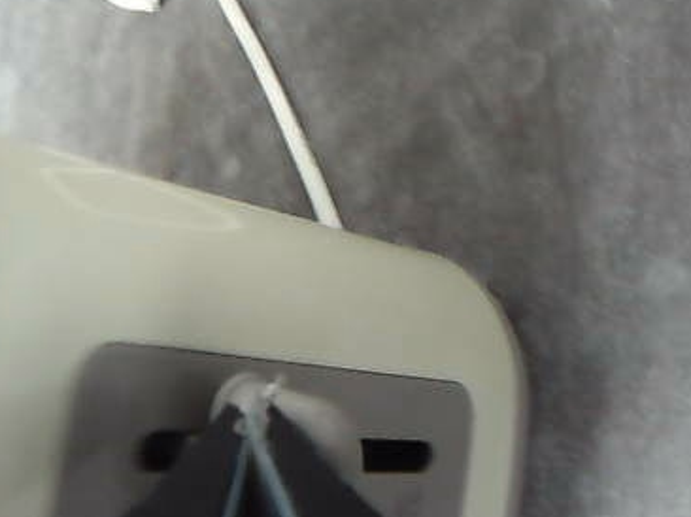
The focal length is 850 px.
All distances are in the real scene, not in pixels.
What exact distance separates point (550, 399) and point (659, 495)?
3.8 cm

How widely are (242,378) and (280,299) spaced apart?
2.2 centimetres

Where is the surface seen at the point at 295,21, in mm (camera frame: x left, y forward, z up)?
(21, 349, 98)

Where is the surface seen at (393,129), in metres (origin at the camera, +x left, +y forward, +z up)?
(-0.017, 0.304, 0.046)

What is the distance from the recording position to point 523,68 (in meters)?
0.271

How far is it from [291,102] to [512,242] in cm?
12.2

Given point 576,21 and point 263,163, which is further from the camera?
point 263,163

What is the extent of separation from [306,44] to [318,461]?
260mm

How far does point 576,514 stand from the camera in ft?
0.782

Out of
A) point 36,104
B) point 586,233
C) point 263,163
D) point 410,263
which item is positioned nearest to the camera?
point 410,263

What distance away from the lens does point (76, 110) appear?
1.533ft

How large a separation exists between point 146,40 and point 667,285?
0.293 metres

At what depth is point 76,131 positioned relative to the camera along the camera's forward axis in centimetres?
46.4

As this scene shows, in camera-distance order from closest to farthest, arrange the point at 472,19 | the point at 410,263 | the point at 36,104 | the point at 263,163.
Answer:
the point at 410,263 → the point at 472,19 → the point at 263,163 → the point at 36,104

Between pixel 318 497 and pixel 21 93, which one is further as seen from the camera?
pixel 21 93

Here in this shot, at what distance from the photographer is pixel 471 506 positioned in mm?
212

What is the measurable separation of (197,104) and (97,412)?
272mm

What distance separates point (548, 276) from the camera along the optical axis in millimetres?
255

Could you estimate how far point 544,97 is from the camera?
265mm

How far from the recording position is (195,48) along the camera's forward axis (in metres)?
0.396

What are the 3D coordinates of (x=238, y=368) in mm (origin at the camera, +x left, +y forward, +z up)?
(20, 155, -20)

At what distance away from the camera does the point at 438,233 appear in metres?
0.283
